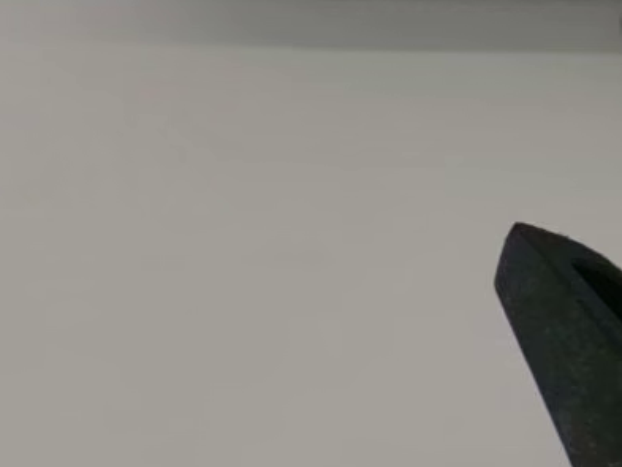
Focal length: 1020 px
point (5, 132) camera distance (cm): 38.4
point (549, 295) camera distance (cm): 12.1
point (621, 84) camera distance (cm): 44.3
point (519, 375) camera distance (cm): 32.2
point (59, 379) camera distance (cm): 29.7
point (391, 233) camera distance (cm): 36.3
